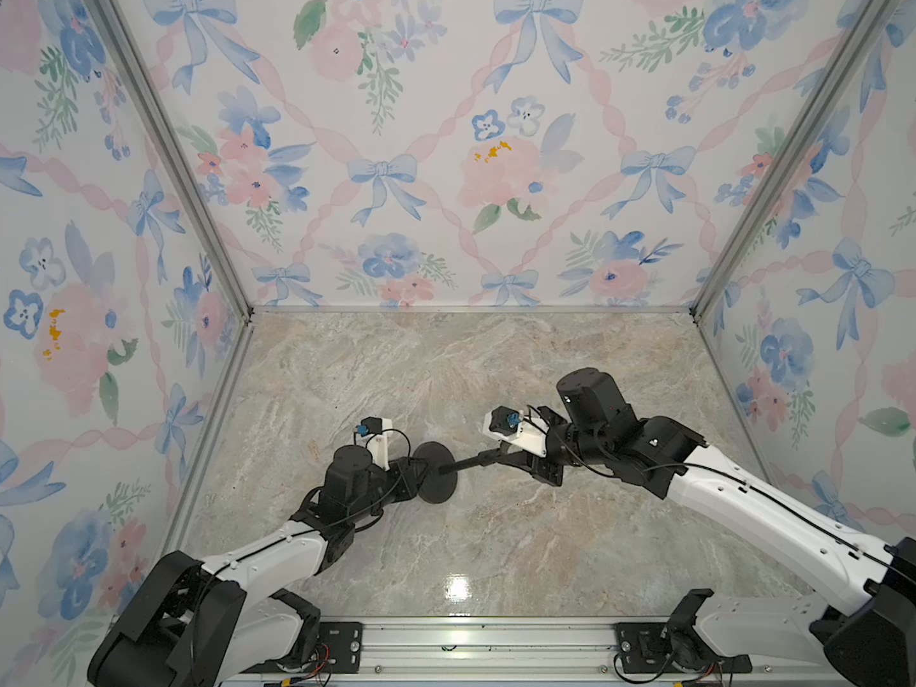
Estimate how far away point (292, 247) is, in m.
1.120
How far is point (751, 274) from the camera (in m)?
1.074
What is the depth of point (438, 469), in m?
0.863
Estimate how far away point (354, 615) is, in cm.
79.2
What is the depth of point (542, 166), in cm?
97.5
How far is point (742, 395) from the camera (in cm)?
110.6
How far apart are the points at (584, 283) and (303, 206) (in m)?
0.700
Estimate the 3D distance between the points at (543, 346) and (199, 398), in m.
0.808
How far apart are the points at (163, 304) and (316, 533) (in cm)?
59.3
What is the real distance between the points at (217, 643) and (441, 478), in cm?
47.0
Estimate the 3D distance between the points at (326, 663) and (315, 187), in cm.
88.3
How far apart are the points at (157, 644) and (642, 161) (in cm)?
107.7
